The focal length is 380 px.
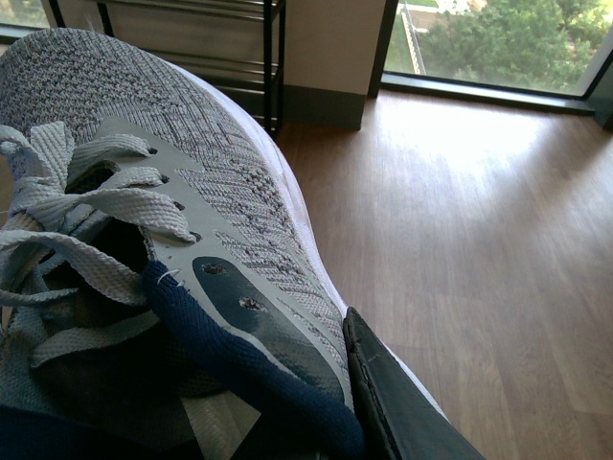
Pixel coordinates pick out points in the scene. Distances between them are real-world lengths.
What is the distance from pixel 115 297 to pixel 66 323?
0.033 m

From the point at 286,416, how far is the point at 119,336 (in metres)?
0.060

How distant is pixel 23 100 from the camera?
0.131 metres

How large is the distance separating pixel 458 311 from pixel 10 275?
2.536 feet

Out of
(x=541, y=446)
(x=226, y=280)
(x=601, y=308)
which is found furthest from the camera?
(x=601, y=308)

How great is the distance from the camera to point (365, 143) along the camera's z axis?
45.92 inches

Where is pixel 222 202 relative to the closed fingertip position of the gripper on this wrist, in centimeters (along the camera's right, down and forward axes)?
(-3.1, -3.1, 0.6)

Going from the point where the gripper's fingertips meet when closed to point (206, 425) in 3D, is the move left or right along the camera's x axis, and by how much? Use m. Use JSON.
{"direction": "left", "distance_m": 0.033}

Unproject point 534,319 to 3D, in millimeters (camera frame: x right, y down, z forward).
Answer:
(458, 171, 758)

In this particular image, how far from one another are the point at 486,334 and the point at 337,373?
75.6cm

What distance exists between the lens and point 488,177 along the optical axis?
3.554 ft

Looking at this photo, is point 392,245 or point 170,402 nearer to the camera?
point 170,402

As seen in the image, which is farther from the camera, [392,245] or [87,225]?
[392,245]

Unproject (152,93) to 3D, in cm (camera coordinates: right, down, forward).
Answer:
(-5.4, -4.9, 13.3)

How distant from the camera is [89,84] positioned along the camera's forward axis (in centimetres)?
13.2

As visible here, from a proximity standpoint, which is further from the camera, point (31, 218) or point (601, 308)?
point (601, 308)

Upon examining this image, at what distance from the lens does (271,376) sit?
6.1cm

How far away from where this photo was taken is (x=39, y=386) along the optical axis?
97 millimetres

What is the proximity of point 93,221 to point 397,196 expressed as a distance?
3.081 ft

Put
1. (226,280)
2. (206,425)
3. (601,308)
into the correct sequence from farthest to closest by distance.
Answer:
1. (601,308)
2. (206,425)
3. (226,280)

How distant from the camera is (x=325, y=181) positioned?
3.307ft

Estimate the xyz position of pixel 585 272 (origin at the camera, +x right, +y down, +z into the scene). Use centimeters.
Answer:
(62.9, 8.6, 85.1)

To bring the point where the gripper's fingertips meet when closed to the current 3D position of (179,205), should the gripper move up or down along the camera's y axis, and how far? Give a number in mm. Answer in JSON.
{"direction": "up", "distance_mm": 30}

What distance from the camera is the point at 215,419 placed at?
9.6 cm

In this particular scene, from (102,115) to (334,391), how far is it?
0.117 meters

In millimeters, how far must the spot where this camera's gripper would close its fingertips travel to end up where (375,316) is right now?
658

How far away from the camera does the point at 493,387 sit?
0.672 m
